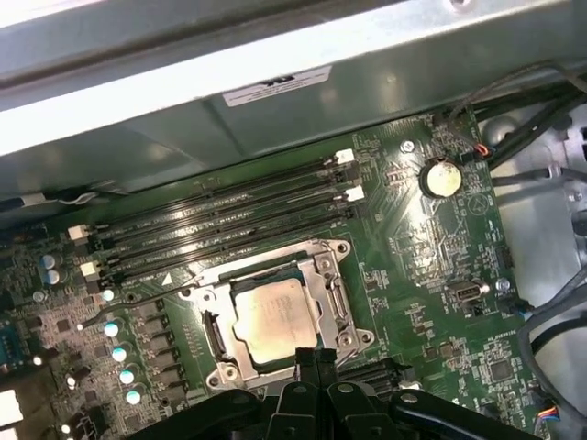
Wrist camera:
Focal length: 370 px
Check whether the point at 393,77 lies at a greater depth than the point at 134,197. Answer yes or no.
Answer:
no
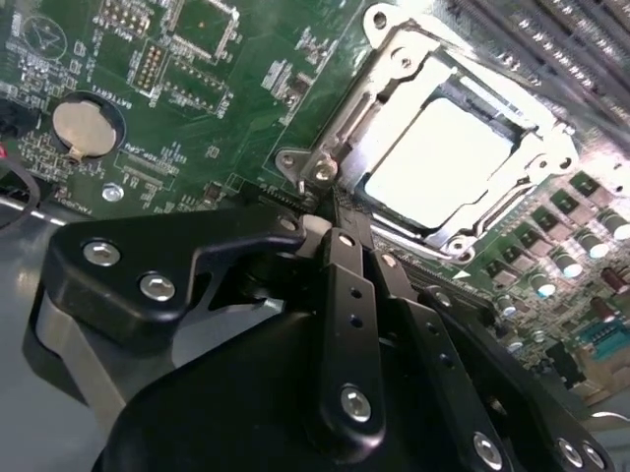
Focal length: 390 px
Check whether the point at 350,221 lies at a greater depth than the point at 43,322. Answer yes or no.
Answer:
yes
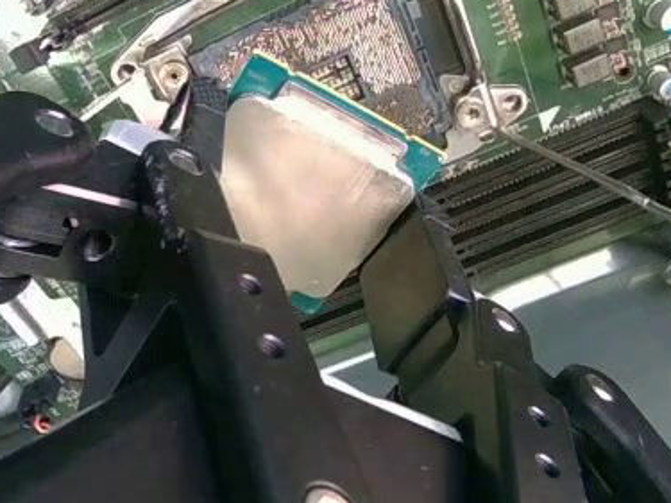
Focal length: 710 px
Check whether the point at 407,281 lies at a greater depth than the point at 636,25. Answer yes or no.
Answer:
no
